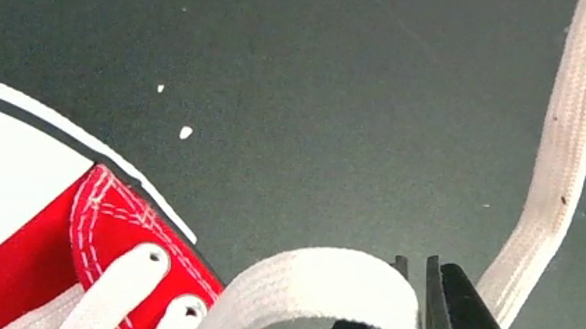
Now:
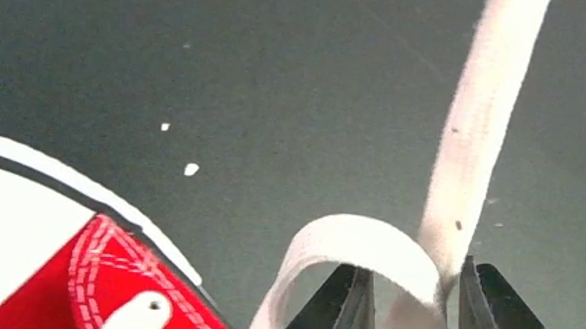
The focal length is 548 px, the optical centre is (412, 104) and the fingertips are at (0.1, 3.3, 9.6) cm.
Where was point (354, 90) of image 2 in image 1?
[350, 64]
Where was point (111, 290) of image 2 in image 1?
[111, 239]
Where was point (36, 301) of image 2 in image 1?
[36, 245]
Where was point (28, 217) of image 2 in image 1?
[28, 160]
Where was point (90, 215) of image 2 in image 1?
[90, 165]
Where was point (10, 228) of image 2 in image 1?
[10, 170]
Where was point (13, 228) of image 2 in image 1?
[12, 171]
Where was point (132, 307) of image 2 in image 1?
[131, 257]
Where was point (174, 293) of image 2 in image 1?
[172, 247]
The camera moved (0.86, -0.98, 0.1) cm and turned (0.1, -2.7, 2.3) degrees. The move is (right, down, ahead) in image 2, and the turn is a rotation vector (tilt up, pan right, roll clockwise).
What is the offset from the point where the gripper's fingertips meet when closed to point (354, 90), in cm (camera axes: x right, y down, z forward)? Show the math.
In image 1: (350, 64)
Lens distortion: small
Without the rotation = (350, 64) rotated by (-0.1, 2.7, -2.3) degrees = (375, 67)
Disparity in y = 67 - 90 = -23 px
Pixels from centre = 67 - 104 = -37 px
Depth = (focal length * move down - pixels from centre * move ahead) / disparity = (548 * (-0.98) - (-37) * 0.1) / (-23) = (-537.04 - (-3.7)) / (-23) = -533.34 / (-23) = 23.2 cm
Right of the camera = (x - centre x) * depth / focal length = (354 - 412) * 23.2 / 548 = -2.5 cm
Down from the camera = (y - centre y) * depth / focal length = (90 - 104) * 23.2 / 548 = -0.6 cm
From the fingertips = (right, down, depth) - fingertips = (-2.5, -0.6, 23.2) - (0.1, 3.3, 9.6) = (-2.6, -3.9, 13.6) cm
Would the fingertips close on that exact spot? no
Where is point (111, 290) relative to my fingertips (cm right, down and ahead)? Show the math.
In image 1: (111, 239)
Lens distortion: small
Without the rotation = (111, 239) rotated by (-0.1, 2.7, -2.3) degrees = (149, 248)
Disparity in y = 248 - 290 = -42 px
Pixels from centre = 248 - 104 = 144 px
Depth = (focal length * move down - pixels from centre * move ahead) / disparity = (548 * (-0.98) - 144 * 0.1) / (-42) = (-537.04 - 14.4) / (-42) = -551.44 / (-42) = 13.1 cm
Right of the camera = (x - centre x) * depth / focal length = (111 - 412) * 13.1 / 548 = -7.2 cm
Down from the camera = (y - centre y) * depth / focal length = (290 - 104) * 13.1 / 548 = 4.4 cm
From the fingertips = (right, down, depth) - fingertips = (-7.2, 4.4, 13.1) - (0.1, 3.3, 9.6) = (-7.3, 1.1, 3.5) cm
Would the fingertips close on that exact spot? no
